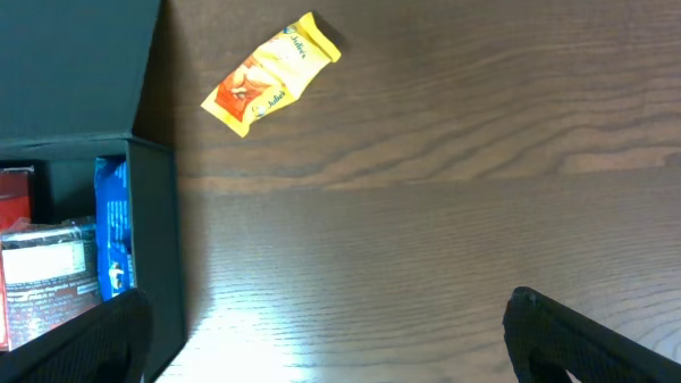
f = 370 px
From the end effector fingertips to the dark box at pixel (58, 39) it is 13.7 in.
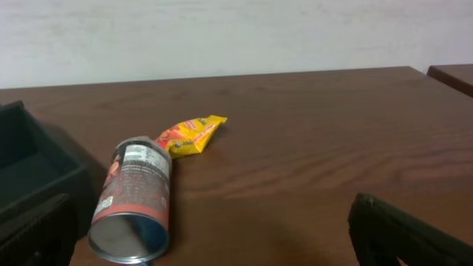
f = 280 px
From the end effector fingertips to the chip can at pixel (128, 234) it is 6.5 in.
